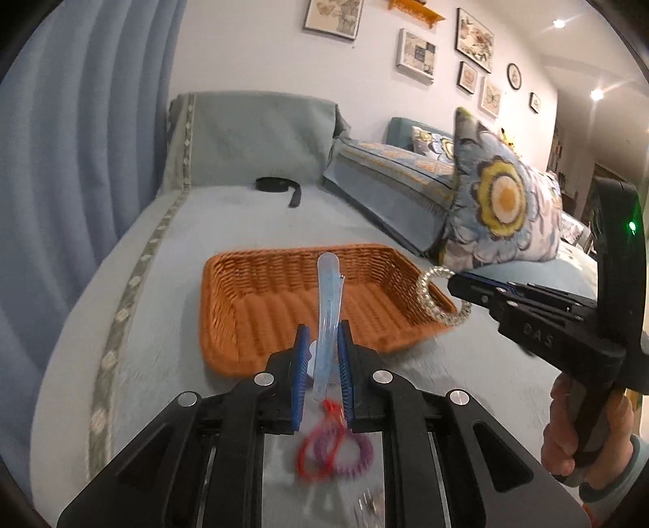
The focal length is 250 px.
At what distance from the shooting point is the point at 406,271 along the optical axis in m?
0.363

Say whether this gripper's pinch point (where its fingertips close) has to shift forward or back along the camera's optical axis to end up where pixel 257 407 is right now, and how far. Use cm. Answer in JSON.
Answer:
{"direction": "back", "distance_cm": 6.5}

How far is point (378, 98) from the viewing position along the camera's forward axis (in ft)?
3.925

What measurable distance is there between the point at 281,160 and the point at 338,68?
0.659 m

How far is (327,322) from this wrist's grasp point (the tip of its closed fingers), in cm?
0.7

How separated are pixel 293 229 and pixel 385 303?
0.315 metres

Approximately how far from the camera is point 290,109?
97.7 centimetres

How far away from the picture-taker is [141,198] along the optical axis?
736 millimetres

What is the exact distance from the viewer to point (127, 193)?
1.917 feet

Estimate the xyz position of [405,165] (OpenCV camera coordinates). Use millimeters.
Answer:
(253, -325, 711)

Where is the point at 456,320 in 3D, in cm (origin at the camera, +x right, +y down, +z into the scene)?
(10.5, 4.1, 17.6)

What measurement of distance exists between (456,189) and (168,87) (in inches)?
50.71

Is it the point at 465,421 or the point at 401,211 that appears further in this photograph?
the point at 401,211

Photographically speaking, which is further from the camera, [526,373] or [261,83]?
[261,83]

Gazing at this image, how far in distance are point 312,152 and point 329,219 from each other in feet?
1.810

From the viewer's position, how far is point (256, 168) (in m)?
1.008

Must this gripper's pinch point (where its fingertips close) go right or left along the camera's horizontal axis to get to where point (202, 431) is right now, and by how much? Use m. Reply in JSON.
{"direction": "left", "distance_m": 0.037}

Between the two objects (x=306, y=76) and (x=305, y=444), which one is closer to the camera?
(x=305, y=444)

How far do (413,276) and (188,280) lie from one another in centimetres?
34.9

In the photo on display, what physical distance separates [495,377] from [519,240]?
1.252ft

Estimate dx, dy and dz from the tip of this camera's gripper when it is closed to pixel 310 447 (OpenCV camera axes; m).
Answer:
(-0.013, 0.124, 0.049)

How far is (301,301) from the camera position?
33.8cm

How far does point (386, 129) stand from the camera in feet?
4.345

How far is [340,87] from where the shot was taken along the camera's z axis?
3.614 feet

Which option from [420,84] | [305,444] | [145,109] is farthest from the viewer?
[420,84]

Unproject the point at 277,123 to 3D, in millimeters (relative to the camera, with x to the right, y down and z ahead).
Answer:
(-214, -654, 976)

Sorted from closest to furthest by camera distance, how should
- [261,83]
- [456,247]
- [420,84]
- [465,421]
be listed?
1. [465,421]
2. [456,247]
3. [261,83]
4. [420,84]
